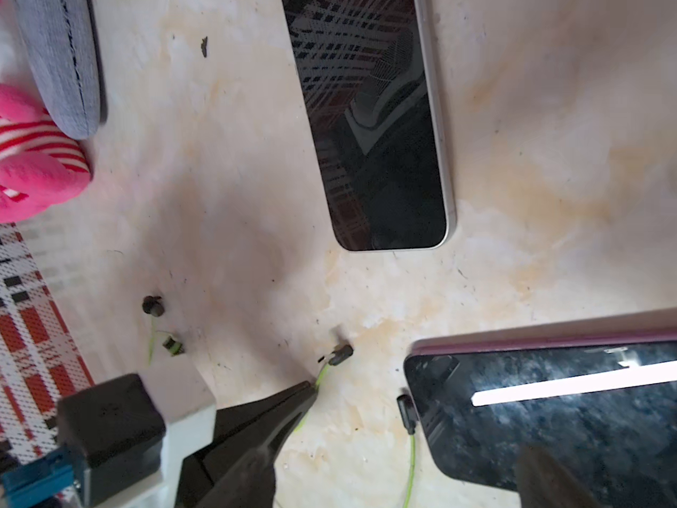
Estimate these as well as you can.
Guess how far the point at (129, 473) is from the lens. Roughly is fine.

That's 14 centimetres.

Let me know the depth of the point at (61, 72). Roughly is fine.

Maybe 33 centimetres.

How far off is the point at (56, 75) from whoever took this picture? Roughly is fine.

33 centimetres, roughly.

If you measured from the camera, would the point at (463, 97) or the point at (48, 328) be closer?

I'd say the point at (463, 97).

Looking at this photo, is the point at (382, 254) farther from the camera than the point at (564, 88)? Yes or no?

yes

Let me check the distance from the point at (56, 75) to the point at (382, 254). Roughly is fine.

I'd say 31 centimetres.

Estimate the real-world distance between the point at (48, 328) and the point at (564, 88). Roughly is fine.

Around 94 centimetres.

